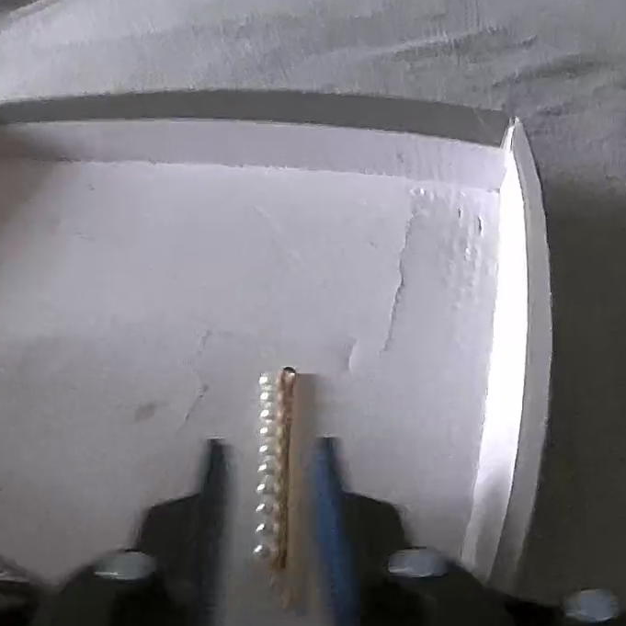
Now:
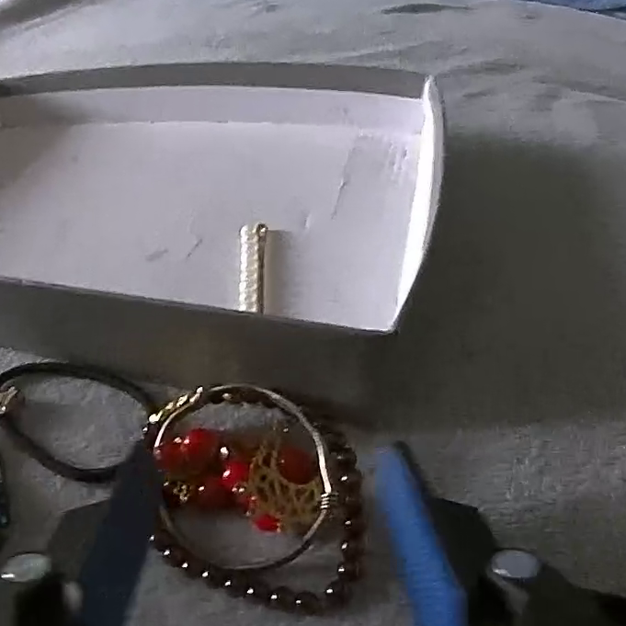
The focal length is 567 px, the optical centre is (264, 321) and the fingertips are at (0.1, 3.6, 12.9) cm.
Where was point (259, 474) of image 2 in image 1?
out of view
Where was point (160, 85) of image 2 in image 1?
[162, 118]
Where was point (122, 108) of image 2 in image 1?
[117, 143]
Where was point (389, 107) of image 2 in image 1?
[457, 154]
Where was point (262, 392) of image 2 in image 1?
out of view
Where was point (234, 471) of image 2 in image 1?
out of view
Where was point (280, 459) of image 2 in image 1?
out of view
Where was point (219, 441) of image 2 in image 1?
out of view
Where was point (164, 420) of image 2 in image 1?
out of view
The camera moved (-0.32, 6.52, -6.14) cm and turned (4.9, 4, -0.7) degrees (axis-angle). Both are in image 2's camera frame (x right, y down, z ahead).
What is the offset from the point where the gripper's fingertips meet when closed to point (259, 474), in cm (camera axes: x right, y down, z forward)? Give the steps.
Match in image 1: out of view, so can't triangulate
Depth by eye ~ 13.6 cm
Right of the camera = (x - centre x) * depth / focal length = (259 - 264) * 13.6 / 567 = -0.1 cm
Down from the camera = (y - centre y) * depth / focal length = (474 - 321) * 13.6 / 567 = 3.7 cm
Offset = (right, down, depth) - fingertips = (-0.1, 3.7, 13.6) - (0.1, 3.6, 12.9) = (-0.2, 0.1, 0.7) cm
Would closing now pinch that exact spot? maybe
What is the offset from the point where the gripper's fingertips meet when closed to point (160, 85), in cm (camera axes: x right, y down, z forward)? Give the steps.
Match in image 1: (162, 118)
Lens distortion: too large to triangulate
Depth by eye ~ 30.3 cm
Right of the camera ~ -6.0 cm
Down from the camera ~ -13.6 cm
Offset = (right, down, depth) - fingertips = (-6.0, -13.6, 30.3) - (0.1, 3.6, 12.9) = (-6.1, -17.2, 17.4) cm
Would closing now pinch that exact spot? no
